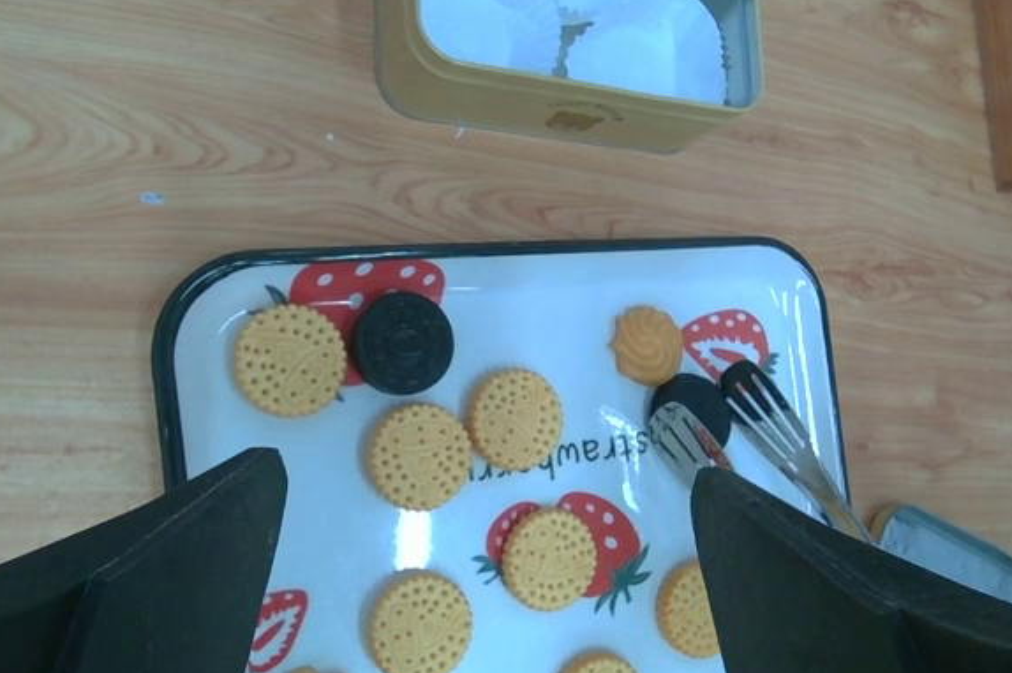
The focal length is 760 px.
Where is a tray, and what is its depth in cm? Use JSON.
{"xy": [533, 296], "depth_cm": 37.6}
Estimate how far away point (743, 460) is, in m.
0.42
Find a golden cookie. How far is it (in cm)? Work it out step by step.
Pixel: (290, 362)
Edge pixels: (233, 361), (346, 361)
Size in the image = 346 - 233 = 113 px
Real size ~ 4.6 cm
Depth = focal length * real size / size in the image = 760 * 4.6 / 113 = 30.9 cm
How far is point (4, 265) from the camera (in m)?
0.29
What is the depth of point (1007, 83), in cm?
51.8
